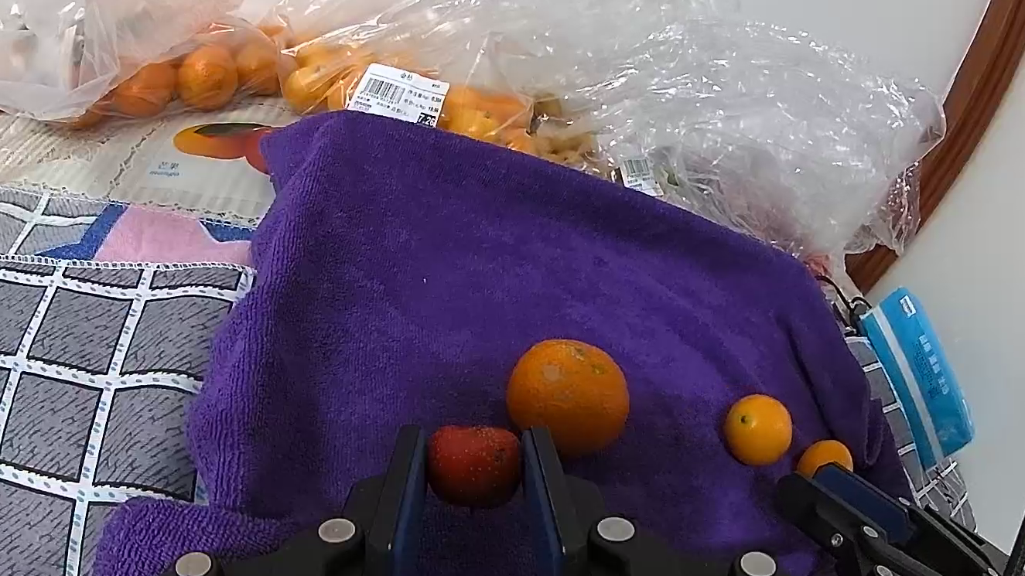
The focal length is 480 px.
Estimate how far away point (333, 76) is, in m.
0.250
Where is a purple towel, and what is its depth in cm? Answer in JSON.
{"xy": [414, 258], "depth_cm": 19.7}
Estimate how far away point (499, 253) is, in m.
0.221
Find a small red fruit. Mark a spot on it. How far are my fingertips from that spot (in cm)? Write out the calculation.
Where the fingertips would meet: at (472, 442), depth ≈ 13.1 cm
Small red fruit: at (470, 464), depth ≈ 10.8 cm
Forward = object depth − fingertip depth = 10.8 − 13.1 = -2.3 cm
Right of the fingertips ≈ 0.0 cm
Down from the fingertips ≈ -0.1 cm
Straight-line distance = √(forward² + right² + down²) = √((-2.3)² + 0.0² + (-0.1)²) = 2.3 cm
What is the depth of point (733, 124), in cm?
25.3
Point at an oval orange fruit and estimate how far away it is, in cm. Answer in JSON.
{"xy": [758, 422], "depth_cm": 17.3}
